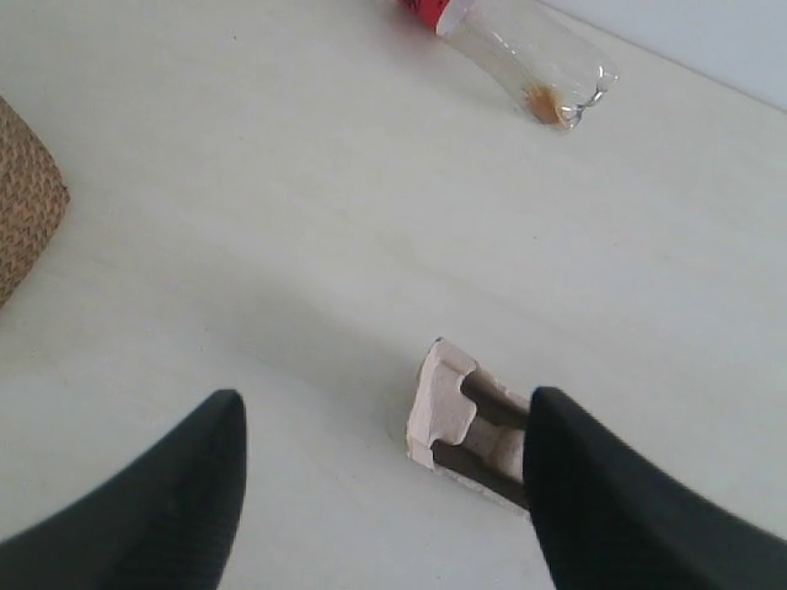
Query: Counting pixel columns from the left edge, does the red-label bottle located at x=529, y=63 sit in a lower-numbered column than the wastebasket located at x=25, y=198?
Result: No.
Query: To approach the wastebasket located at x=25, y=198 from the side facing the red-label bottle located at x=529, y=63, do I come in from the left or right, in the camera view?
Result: Right.
